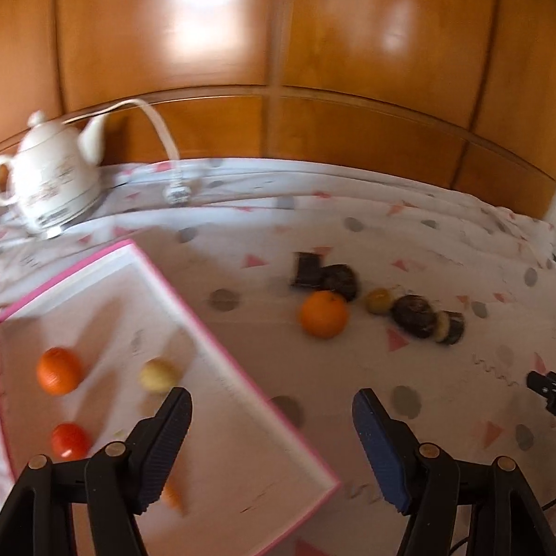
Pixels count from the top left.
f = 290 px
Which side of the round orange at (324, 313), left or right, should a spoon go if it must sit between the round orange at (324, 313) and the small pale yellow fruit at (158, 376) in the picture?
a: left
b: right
a
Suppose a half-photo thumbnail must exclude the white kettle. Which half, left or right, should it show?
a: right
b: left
a
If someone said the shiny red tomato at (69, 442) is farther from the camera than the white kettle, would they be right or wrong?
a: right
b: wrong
b
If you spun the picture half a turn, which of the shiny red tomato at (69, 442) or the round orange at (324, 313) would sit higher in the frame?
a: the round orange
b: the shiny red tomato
b
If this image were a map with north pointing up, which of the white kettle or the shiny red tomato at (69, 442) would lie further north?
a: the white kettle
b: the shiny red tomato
a
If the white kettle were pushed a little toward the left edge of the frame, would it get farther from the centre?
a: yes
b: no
a
